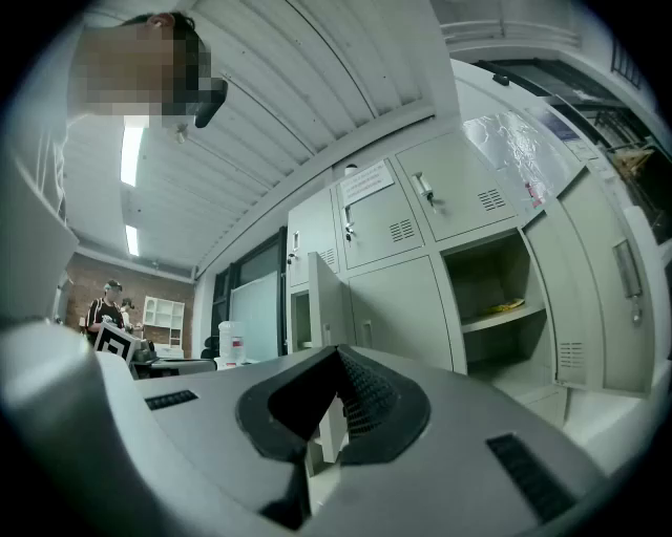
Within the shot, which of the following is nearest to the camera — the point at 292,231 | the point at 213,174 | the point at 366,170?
the point at 366,170

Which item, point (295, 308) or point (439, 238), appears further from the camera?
point (295, 308)

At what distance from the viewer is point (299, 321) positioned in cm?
66.3

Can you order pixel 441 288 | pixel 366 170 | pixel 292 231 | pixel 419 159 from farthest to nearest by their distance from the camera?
pixel 292 231 → pixel 366 170 → pixel 419 159 → pixel 441 288

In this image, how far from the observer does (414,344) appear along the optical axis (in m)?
0.367

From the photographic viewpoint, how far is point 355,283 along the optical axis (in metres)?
0.512

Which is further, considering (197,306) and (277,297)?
(197,306)

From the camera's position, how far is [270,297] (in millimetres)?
1998

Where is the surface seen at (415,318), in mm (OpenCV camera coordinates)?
(209, 138, 384)

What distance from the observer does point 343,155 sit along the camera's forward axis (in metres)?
1.326

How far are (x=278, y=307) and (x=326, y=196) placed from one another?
4.667 feet

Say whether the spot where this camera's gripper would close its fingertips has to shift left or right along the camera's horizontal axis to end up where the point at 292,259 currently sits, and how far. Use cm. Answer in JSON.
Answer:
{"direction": "left", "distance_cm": 19.6}

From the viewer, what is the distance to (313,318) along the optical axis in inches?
10.92

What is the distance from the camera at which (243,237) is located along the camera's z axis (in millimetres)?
2215

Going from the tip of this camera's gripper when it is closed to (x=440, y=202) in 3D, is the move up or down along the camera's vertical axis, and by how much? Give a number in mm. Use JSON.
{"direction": "up", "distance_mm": 245}

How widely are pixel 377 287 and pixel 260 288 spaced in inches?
83.19

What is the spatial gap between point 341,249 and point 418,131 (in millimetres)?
1388

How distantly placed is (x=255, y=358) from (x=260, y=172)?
241.0 cm

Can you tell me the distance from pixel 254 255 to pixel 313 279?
8.719 feet

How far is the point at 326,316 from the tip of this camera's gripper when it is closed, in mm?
209

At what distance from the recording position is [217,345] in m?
1.780

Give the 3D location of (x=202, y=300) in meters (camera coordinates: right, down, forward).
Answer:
(-2.965, 0.762, 2.859)

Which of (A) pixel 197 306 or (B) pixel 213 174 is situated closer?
(B) pixel 213 174

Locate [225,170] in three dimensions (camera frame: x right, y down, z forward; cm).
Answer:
(-124.8, -108.0, 141.0)

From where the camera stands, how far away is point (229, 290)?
8.951 feet

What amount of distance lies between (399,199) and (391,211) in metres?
0.051

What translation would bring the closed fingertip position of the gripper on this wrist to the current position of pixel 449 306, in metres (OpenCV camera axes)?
(0.292, 0.049, 0.235)
